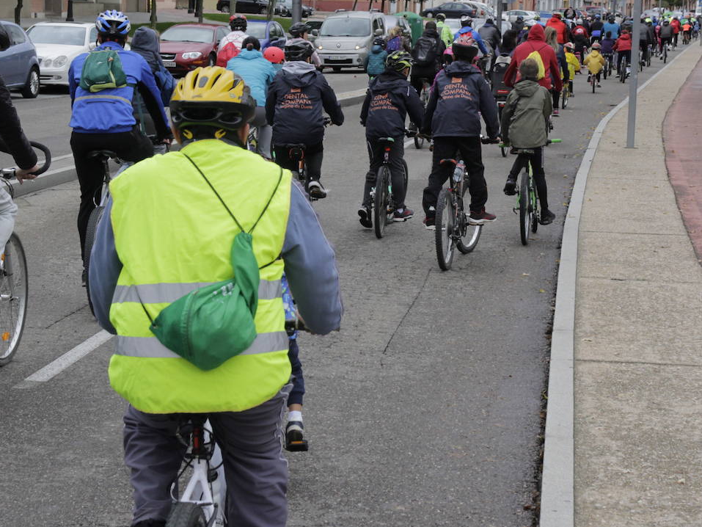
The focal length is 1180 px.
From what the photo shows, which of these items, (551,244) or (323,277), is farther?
(551,244)

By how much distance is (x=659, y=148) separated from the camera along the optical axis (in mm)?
18219

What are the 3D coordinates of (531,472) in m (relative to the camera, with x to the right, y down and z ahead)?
(0.79, 0.92, 5.21)

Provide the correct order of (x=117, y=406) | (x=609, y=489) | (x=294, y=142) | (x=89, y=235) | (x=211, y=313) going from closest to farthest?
1. (x=211, y=313)
2. (x=609, y=489)
3. (x=117, y=406)
4. (x=89, y=235)
5. (x=294, y=142)

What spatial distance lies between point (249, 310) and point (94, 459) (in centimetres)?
261

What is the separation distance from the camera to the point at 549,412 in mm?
5739

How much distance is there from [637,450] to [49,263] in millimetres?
5569

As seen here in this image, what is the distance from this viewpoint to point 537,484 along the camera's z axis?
506 centimetres

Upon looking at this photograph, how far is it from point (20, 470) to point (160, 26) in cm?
4979

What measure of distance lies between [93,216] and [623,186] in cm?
815

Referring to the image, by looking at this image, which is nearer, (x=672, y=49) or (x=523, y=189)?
(x=523, y=189)

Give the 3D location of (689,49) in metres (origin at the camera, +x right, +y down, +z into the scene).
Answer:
(18.12, -11.46, 62.87)

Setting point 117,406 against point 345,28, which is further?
point 345,28

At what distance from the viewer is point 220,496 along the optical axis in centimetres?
319

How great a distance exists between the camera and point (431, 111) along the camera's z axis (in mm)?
9809

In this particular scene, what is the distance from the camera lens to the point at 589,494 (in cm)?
479

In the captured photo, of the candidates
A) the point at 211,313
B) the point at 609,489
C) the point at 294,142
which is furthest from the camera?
the point at 294,142

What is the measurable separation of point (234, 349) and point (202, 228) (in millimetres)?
315

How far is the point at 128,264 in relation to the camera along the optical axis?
300 cm

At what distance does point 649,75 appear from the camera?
39.4 meters

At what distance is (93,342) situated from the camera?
7161 millimetres

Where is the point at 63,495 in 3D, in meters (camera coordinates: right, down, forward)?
(-1.17, 0.94, 4.85)

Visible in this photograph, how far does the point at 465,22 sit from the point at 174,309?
71.7 feet
